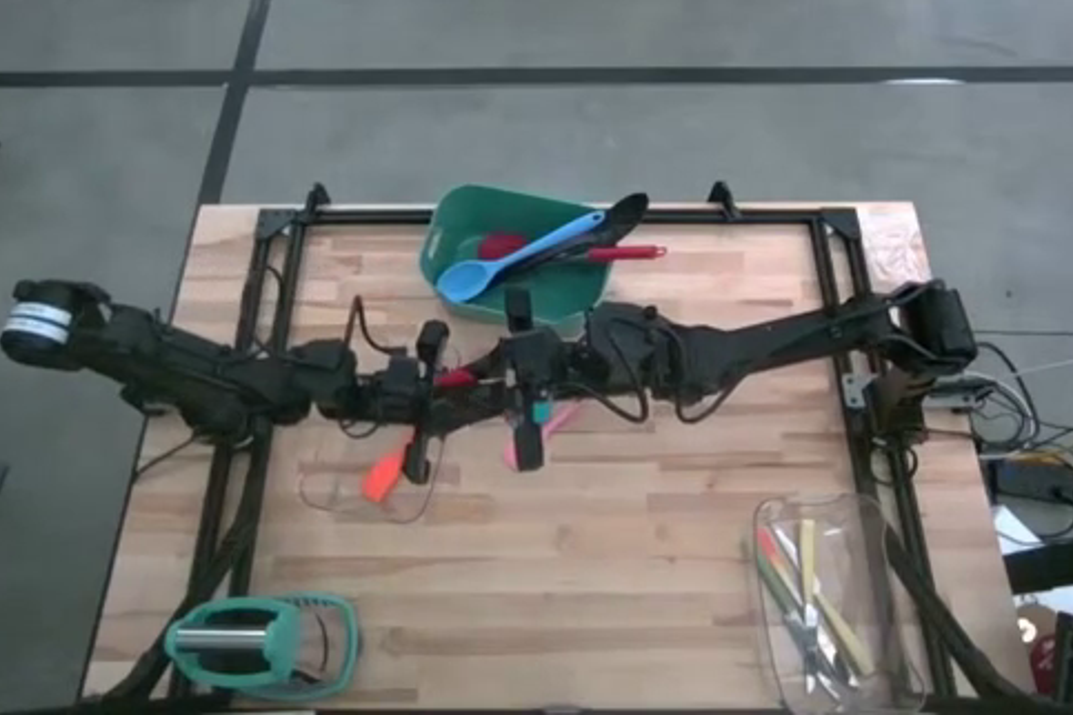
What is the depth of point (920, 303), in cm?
69.3
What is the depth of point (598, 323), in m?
0.655
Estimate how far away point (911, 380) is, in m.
0.776
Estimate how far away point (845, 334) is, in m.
0.664
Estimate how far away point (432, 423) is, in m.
0.768
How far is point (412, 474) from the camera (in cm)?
74.3
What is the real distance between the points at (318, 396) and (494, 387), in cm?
18.9
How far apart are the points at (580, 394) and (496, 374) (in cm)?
9.4
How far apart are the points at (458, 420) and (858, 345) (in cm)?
42.6
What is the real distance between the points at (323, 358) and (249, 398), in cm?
12.9
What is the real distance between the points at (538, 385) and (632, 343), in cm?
9.5
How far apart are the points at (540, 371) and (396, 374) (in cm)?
17.3
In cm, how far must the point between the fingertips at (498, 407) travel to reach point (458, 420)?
4.9
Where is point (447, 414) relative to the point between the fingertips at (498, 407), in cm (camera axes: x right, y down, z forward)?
-5.6, 0.6, -1.3
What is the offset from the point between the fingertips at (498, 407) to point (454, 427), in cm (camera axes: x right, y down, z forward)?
-5.1, 2.4, 1.3
